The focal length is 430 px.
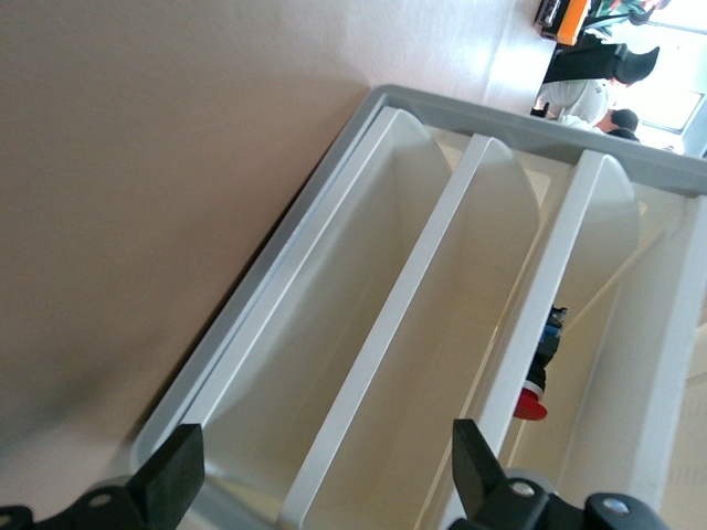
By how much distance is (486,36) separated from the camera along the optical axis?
0.522m

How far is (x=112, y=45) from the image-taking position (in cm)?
13.1

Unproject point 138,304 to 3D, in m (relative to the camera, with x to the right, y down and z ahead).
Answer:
(-0.094, 0.015, 0.183)

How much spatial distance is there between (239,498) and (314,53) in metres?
0.227

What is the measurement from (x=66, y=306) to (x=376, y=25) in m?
0.237

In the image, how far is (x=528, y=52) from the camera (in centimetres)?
87.1

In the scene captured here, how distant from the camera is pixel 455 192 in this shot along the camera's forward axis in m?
0.257

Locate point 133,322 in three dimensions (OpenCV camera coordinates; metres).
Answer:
(-0.097, 0.023, 0.184)

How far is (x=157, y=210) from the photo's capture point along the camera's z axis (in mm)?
172

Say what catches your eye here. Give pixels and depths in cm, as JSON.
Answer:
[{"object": "drawer fronts", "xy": [326, 469], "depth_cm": 19.5}]

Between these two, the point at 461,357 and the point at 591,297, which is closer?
the point at 591,297

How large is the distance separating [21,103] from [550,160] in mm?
273

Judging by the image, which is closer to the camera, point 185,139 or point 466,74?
point 185,139

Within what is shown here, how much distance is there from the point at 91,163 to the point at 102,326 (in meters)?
0.067

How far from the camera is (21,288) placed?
13.5 centimetres

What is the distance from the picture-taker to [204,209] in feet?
0.645

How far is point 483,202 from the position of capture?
1.073 ft

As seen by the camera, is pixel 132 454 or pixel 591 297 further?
pixel 591 297
